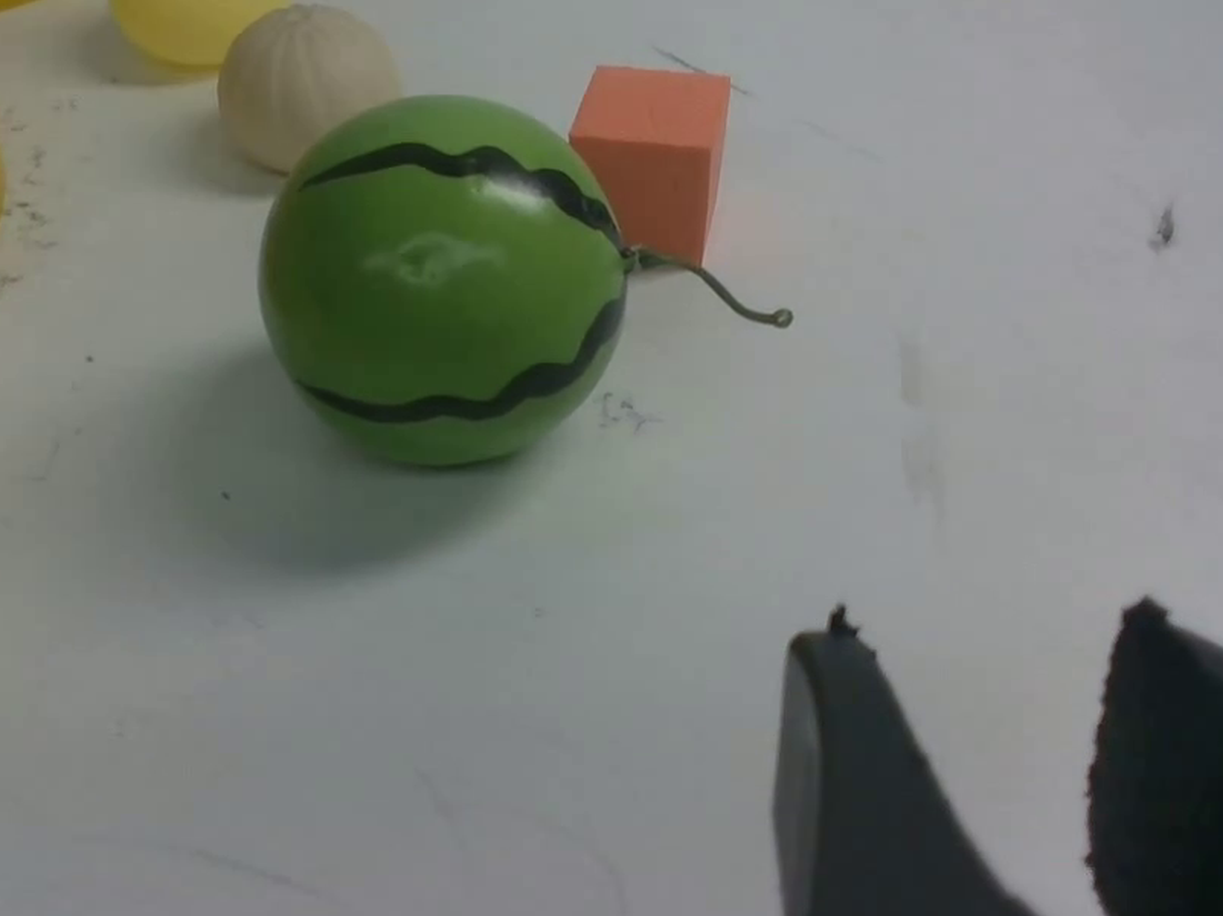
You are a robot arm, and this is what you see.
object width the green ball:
7 cm
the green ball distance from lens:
25 cm
